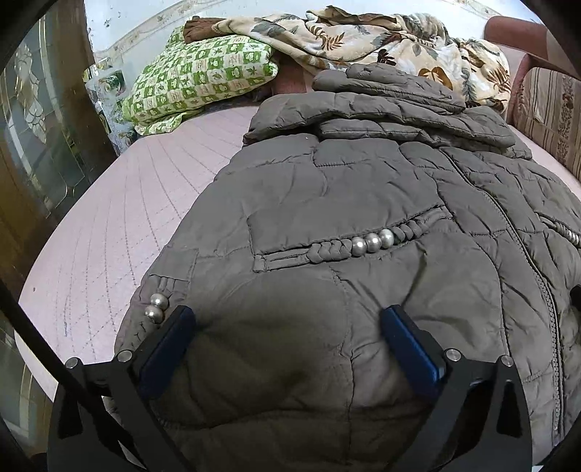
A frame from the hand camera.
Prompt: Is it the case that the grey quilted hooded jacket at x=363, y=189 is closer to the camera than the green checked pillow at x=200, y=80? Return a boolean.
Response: True

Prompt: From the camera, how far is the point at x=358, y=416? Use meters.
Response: 0.066 m.

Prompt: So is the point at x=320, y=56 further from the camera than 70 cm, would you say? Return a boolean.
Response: False

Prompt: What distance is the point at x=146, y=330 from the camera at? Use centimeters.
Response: 9.7 cm.

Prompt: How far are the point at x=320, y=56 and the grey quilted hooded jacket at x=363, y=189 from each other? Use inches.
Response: 20.2 in.

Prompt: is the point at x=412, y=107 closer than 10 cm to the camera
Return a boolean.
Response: False

